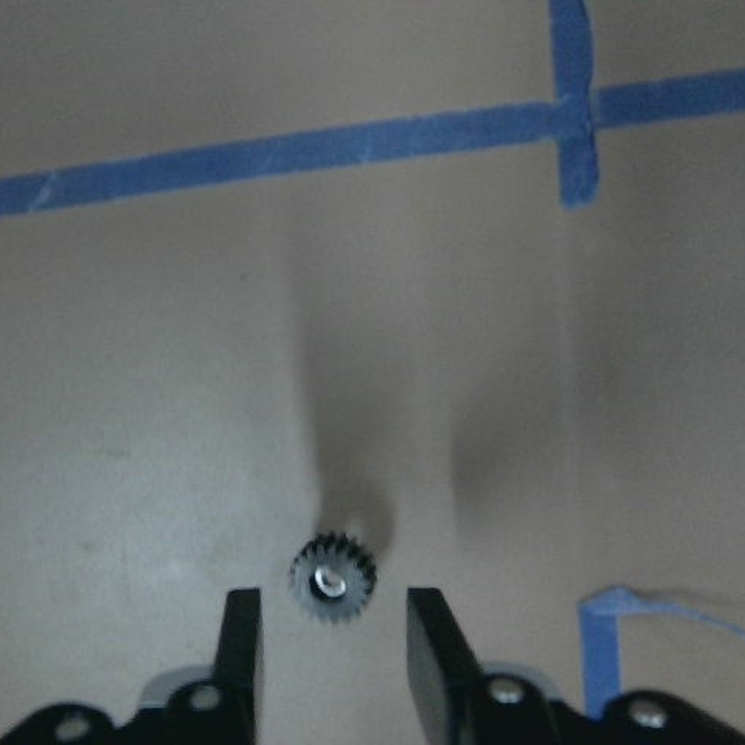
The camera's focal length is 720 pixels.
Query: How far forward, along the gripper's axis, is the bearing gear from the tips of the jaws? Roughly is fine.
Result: 35 millimeters.
